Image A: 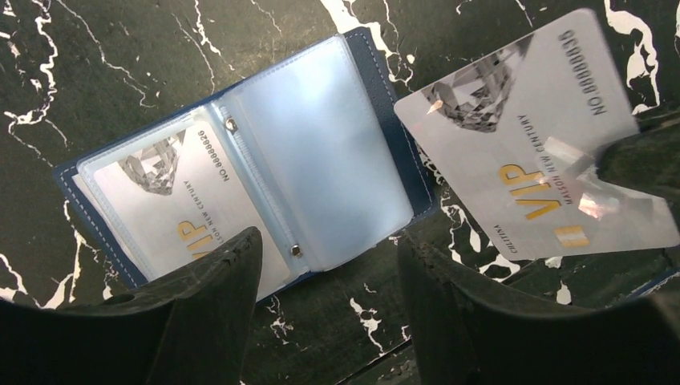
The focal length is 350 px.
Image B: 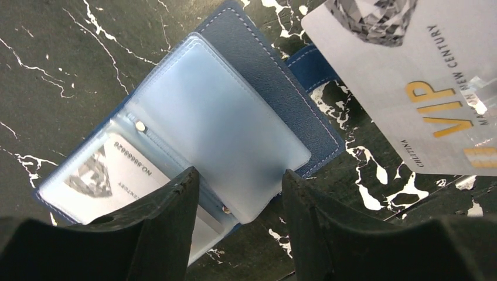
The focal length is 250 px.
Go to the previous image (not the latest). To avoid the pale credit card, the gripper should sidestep left.
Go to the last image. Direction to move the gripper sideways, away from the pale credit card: right.
